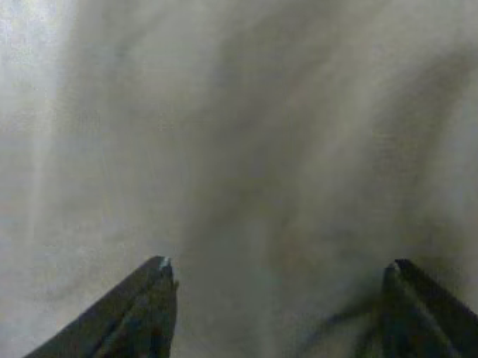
How far the fingers are from the white garment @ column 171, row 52, in inches? Answer: 2.7in
